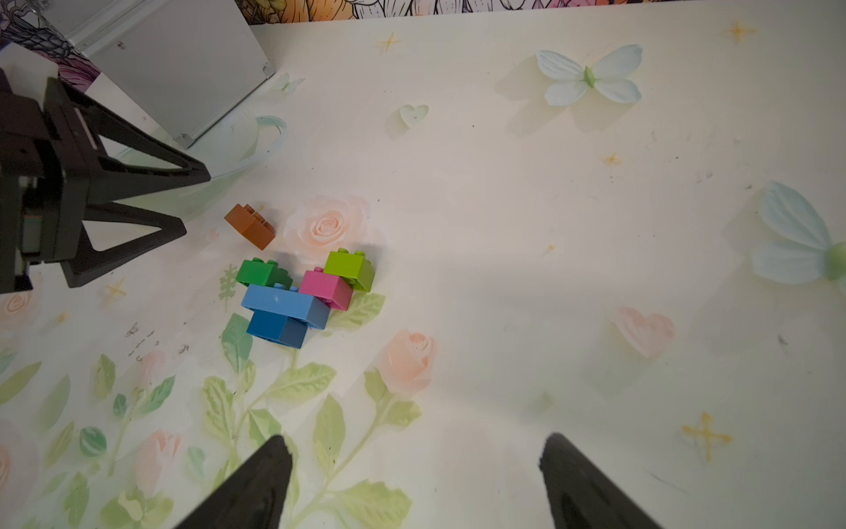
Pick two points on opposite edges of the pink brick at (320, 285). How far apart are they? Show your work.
True span ≈ 4.2 cm
Edges: (304, 277), (350, 300)
Span in pixels = √((350 − 304)² + (300 − 277)²) = 51 px
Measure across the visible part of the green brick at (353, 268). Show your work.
True span ≈ 4.2 cm
Edges: (327, 259), (374, 276)
Span in pixels = √((374 − 327)² + (276 − 259)²) = 50 px
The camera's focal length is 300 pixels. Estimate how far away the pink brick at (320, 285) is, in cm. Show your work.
Distance from the camera = focal length × true span / span in pixels = 300 × 4.2 / 51 = 24.7 cm
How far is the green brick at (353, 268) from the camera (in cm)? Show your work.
Distance from the camera = focal length × true span / span in pixels = 300 × 4.2 / 50 = 25.2 cm
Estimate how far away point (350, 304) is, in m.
0.268
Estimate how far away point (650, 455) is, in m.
0.191
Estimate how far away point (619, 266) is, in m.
0.238
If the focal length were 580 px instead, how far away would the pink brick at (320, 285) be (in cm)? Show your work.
Distance from the camera = focal length × true span / span in pixels = 580 × 4.2 / 51 = 47.8 cm
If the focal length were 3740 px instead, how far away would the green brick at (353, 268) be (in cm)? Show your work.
Distance from the camera = focal length × true span / span in pixels = 3740 × 4.2 / 50 = 314.2 cm
